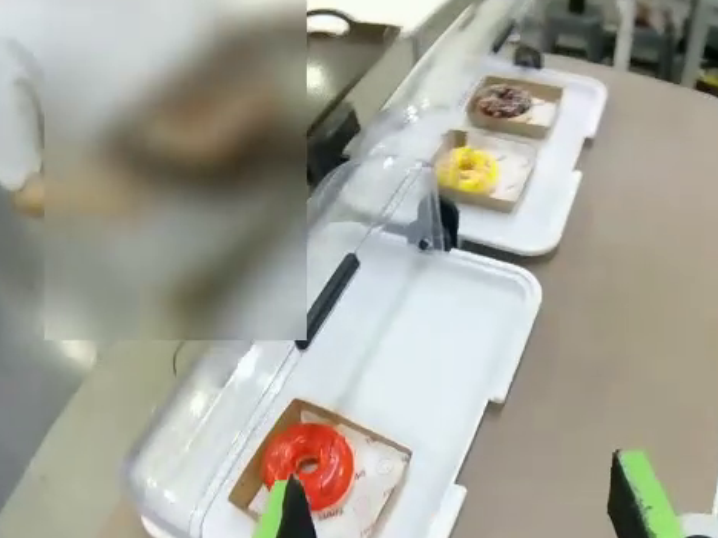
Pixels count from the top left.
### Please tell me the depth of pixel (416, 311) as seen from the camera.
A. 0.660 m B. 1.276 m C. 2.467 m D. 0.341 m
A

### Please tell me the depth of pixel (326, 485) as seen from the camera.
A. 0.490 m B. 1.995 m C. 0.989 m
A

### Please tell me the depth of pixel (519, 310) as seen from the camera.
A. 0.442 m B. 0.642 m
B

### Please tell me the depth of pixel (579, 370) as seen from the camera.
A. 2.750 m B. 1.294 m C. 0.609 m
C

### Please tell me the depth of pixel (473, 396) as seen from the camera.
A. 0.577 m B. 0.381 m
A

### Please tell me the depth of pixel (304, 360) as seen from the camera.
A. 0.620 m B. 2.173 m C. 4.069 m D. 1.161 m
A

